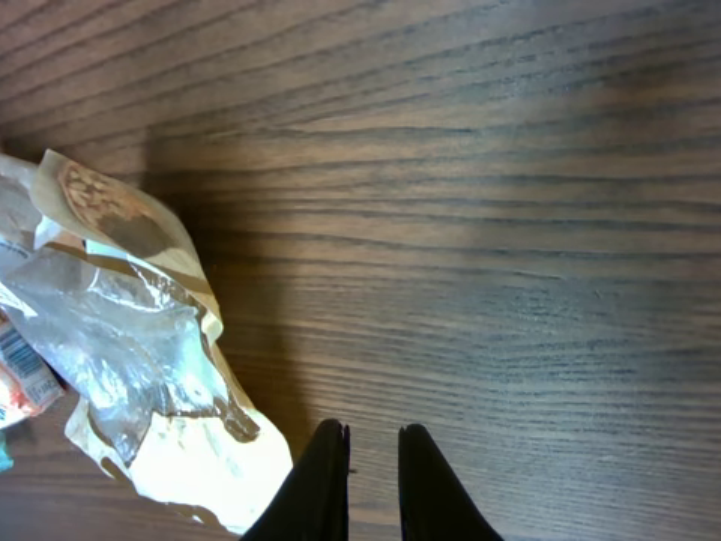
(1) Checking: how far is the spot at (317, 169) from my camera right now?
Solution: 0.157 metres.
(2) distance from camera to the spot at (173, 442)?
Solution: 0.201 metres.
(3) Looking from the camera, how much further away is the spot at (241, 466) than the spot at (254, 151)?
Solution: 0.035 metres.
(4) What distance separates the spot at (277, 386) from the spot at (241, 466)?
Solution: 0.034 metres.
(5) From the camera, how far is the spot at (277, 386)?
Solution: 0.207 metres.
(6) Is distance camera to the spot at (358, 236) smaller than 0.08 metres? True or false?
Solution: False.
